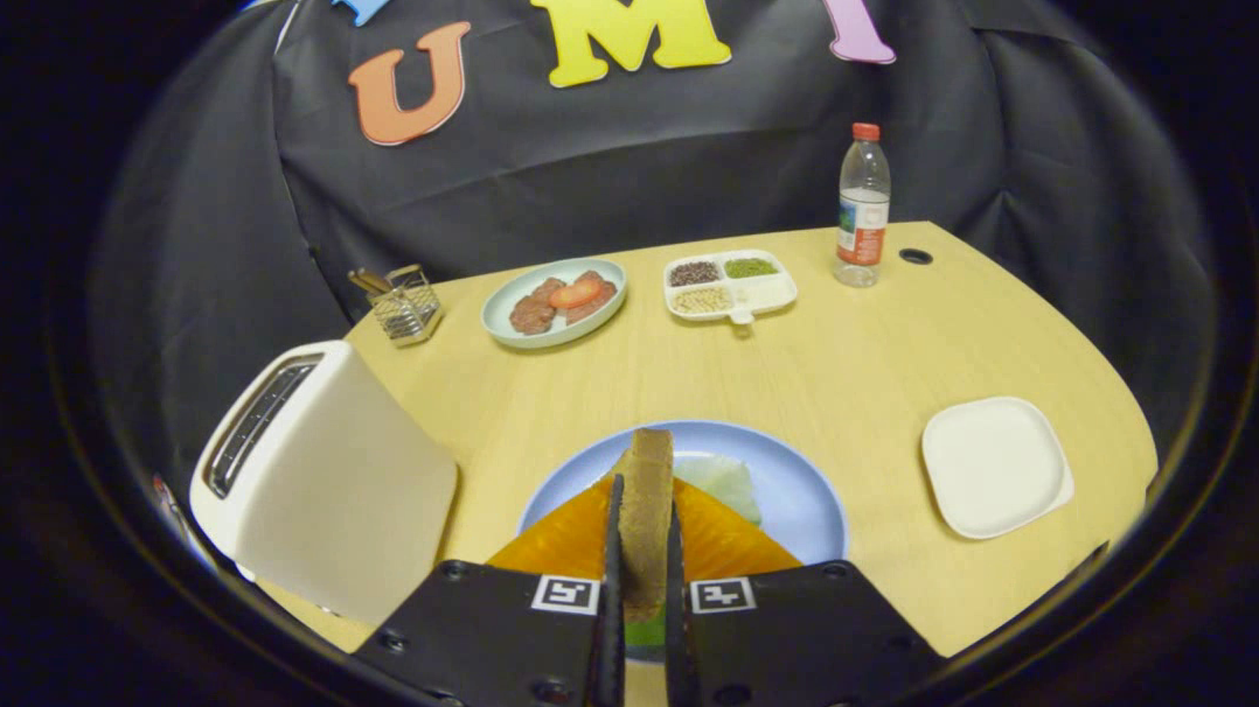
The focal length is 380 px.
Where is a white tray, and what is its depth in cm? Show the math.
Location: (758, 294)
Endpoints: (663, 287), (795, 287)
Apparent size = 795 - 663 = 132 px
Actual size ≈ 16.7 cm
Distance = focal length × actual size / apparent size = 380 × 16.7 / 132 = 48.1 cm
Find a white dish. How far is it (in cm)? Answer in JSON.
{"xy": [499, 306], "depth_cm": 50.0}
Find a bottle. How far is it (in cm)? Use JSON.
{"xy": [867, 172], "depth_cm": 35.3}
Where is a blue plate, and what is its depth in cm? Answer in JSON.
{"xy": [800, 504], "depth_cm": 19.6}
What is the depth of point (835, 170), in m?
0.668
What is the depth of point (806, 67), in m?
0.542
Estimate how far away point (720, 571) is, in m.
0.073
